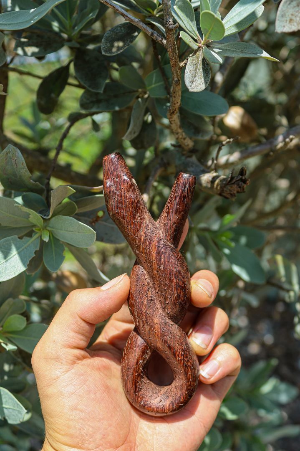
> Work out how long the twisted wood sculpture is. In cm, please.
about 15.2 cm
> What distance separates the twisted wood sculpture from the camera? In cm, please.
about 35.2 cm
